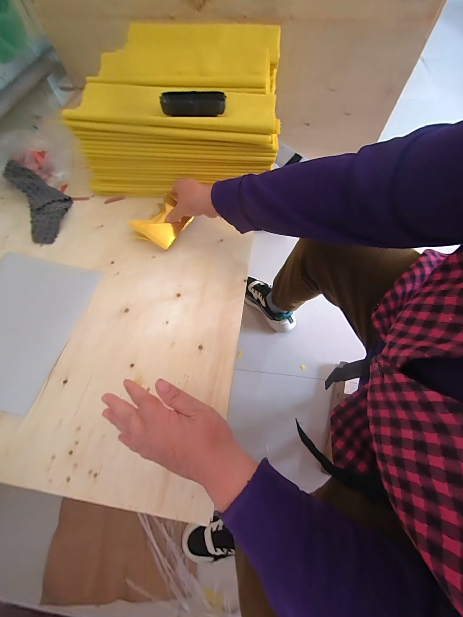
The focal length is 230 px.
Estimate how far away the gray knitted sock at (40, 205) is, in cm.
49.7
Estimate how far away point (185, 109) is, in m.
0.45
